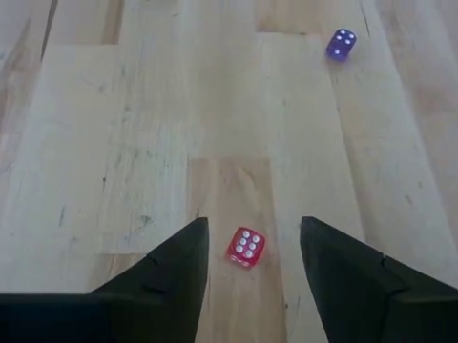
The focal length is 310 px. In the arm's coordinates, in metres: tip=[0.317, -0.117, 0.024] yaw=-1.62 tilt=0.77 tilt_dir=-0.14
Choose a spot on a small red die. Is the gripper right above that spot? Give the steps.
Small red die: at (246, 247)
Spot straight below the gripper: (247, 243)
Offset right in the picture: about 0.000 m
Offset up in the picture: about -0.002 m
Picture right, in the arm's axes = (cos(yaw), sin(yaw)) = (cos(-1.62), sin(-1.62)) = (-0.049, -0.999)
Picture up, in the arm's axes = (-sin(yaw), cos(yaw)) = (0.999, -0.049)
Move = offset right * picture right + offset up * picture up = 0.000 * (-0.049, -0.999) + (-0.002) * (0.999, -0.049) = (-0.002, 0.000) m
Goal = tip + move = (0.317, -0.117) + (-0.002, 0.000) = (0.315, -0.117) m
Distance to move = sqrt((-0.002)^2 + 0.000^2) = 0.002 m
Lined up (within 0.02 m)? 0.002 < 0.02, so yes
